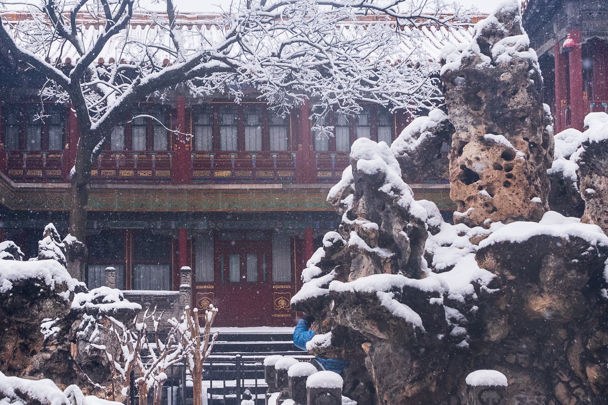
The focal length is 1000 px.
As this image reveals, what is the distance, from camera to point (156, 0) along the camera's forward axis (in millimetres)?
15565

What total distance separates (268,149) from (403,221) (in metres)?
15.3

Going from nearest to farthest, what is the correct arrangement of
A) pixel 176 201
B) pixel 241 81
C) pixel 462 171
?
1. pixel 462 171
2. pixel 241 81
3. pixel 176 201

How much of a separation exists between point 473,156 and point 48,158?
15779 mm

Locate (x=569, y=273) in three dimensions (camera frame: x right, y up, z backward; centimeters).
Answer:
(169, -44, -658)

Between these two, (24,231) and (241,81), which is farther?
(24,231)

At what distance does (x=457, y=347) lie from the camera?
264 inches

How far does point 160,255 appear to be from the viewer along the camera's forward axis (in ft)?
72.3

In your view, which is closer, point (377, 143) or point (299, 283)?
point (377, 143)

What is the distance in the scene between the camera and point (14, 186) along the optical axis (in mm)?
21120

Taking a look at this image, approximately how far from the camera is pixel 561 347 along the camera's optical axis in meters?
6.94

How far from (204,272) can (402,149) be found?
1383 centimetres

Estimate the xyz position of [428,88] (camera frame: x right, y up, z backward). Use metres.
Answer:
(2.22, 2.06, -17.89)

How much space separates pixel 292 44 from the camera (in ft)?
50.6

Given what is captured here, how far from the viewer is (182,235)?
21353 millimetres

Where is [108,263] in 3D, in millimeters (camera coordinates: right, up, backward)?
(-4336, -1344, -22059)

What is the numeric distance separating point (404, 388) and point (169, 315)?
963 centimetres

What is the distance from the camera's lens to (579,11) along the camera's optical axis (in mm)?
18969

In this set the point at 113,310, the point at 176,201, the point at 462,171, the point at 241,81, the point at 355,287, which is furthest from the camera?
the point at 176,201

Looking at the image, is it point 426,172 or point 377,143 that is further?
point 426,172

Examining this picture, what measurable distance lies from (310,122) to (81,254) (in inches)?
350

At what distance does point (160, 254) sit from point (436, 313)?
52.4 feet

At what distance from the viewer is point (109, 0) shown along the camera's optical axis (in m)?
15.0
